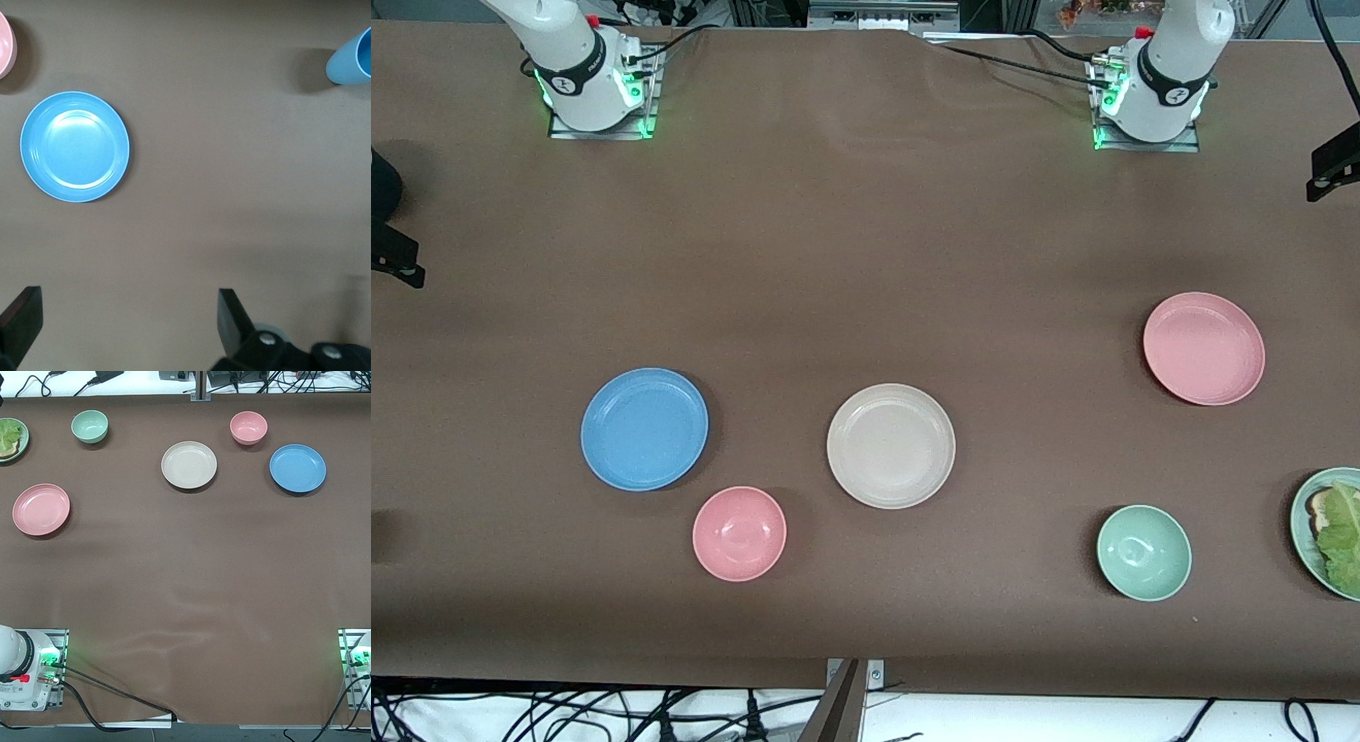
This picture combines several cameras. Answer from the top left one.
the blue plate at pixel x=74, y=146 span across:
19.9 centimetres.
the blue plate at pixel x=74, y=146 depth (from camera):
54.9 centimetres.
